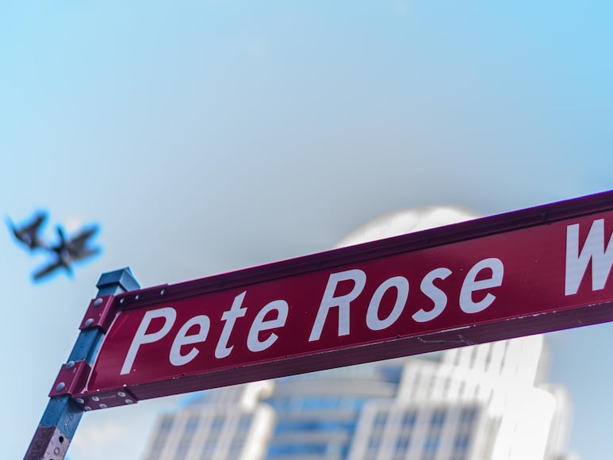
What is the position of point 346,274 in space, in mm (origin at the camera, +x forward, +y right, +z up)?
(5730, 184, -204)

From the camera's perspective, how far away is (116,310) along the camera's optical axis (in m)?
6.21

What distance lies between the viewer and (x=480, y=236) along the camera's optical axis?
215 inches

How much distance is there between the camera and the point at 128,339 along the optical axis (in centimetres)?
601

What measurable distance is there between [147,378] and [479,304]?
160cm

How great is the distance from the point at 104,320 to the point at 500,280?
2057mm

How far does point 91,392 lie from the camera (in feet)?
19.1

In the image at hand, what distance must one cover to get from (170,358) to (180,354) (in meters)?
0.05

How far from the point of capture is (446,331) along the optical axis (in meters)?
5.14

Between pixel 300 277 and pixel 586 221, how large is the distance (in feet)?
4.66

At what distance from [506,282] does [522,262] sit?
0.11 meters

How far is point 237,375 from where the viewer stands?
5.61 metres

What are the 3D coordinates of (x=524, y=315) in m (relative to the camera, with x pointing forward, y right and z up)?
(5.01, 0.89, -0.35)

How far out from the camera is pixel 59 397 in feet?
19.0

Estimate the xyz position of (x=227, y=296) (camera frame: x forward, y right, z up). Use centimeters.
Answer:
(599, -38, -32)

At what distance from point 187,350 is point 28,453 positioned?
0.82 meters

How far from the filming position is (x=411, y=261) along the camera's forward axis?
5.60 m

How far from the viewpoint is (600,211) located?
520 centimetres
